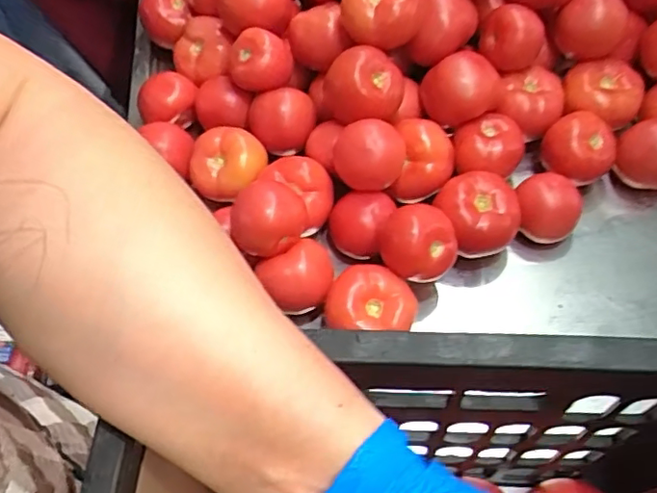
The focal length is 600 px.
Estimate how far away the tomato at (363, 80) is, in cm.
57.4
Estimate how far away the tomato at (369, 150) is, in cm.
54.7
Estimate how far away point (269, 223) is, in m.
0.497
